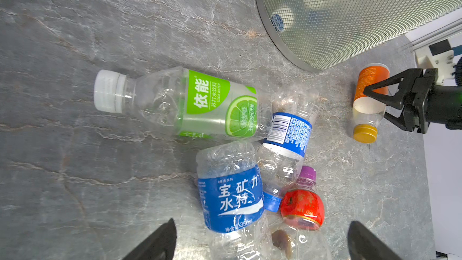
<question>how far ahead along the gripper direction is the small red-labelled bottle
(A) 6.6cm
(B) 3.3cm</question>
<answer>A</answer>
<question>Determine the lateral and vertical displacement of the end effector required to align it with the small red-labelled bottle in the tool frame.
(A) left by 5.2cm, up by 12.7cm
(B) left by 5.2cm, down by 12.7cm
(C) right by 5.2cm, down by 12.7cm
(D) right by 5.2cm, up by 12.7cm</question>
<answer>C</answer>
<question>Report the distance the lime-green label at x=220, y=102 lies ahead of the fingertips along the gripper's heading.
(A) 10.7cm
(B) 22.0cm
(C) 44.9cm</question>
<answer>A</answer>
<question>Is the lime-green label at x=220, y=102 further left than the gripper is?
(A) No
(B) Yes</question>
<answer>B</answer>
<question>In camera terms, does the TCP go up or down to point at the lime-green label at x=220, y=102?
(A) down
(B) up</question>
<answer>B</answer>
